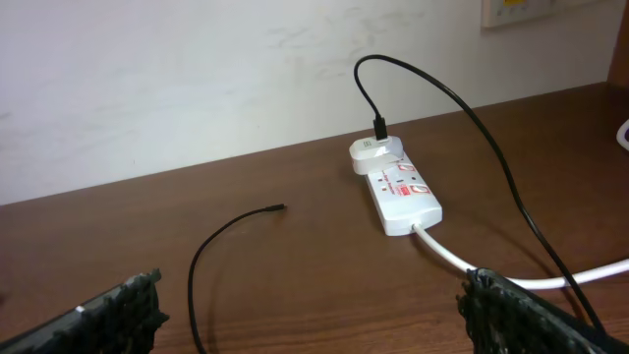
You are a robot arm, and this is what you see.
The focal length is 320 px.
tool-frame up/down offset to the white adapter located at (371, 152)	down 7.3 cm
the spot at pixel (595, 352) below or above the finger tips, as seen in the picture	below
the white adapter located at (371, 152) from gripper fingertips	33.5 cm
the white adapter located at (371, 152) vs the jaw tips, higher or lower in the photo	higher
